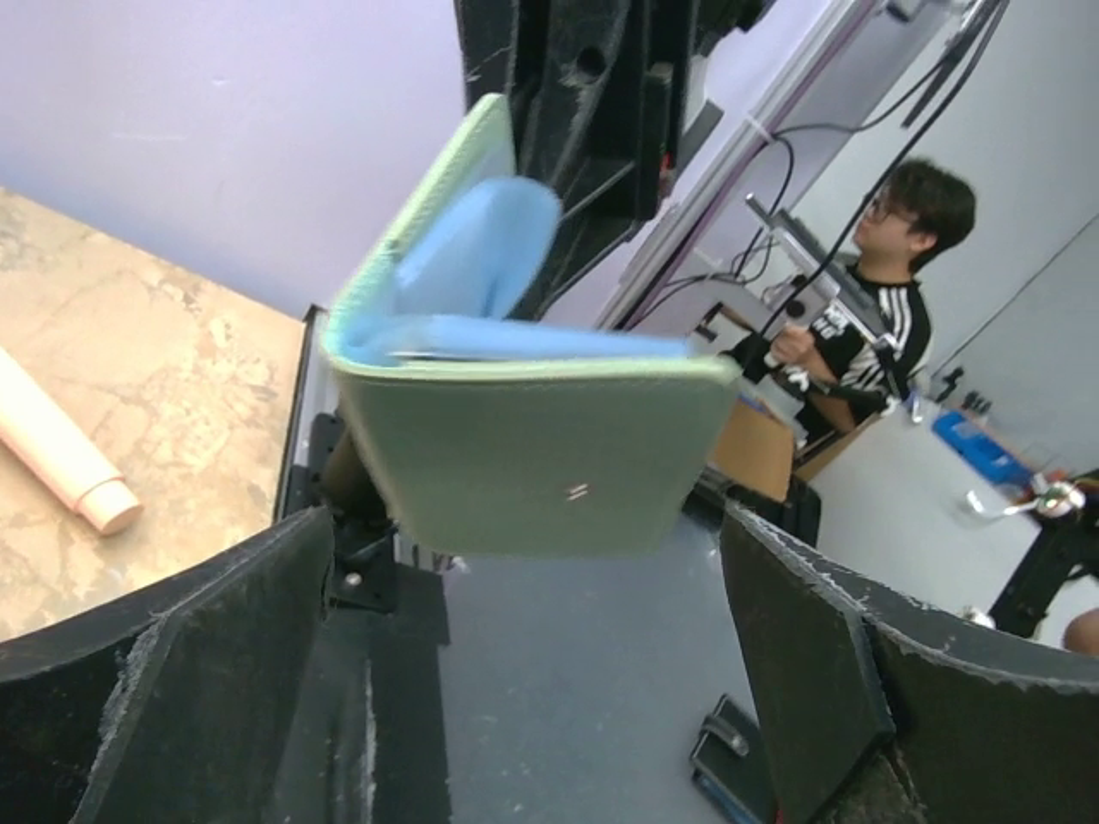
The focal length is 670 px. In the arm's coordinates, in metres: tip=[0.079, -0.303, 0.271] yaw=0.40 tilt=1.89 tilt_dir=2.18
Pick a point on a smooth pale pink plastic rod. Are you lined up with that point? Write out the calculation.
Smooth pale pink plastic rod: at (40, 433)
Where the gripper would land if lowered vertically: below the image
Gap right in the image ≈ -0.191 m
Gap up in the image ≈ 0.214 m
Image right, in the arm's axes = (cos(yaw), sin(yaw)) = (cos(0.40), sin(0.40)) = (0.921, 0.389)
Image up, in the arm's axes = (-sin(yaw), cos(yaw)) = (-0.389, 0.921)
Move = gap right × image right + gap up × image up = -0.191 × (0.921, 0.389) + 0.214 × (-0.389, 0.921) = (-0.259, 0.123) m
Goal = tip + move = (0.079, -0.303) + (-0.259, 0.123) = (-0.180, -0.180) m
Length of the move = √((-0.259)² + 0.123²) = 0.287 m
Lined up (within 0.02 m)? 0.287 ≥ 0.02, so no
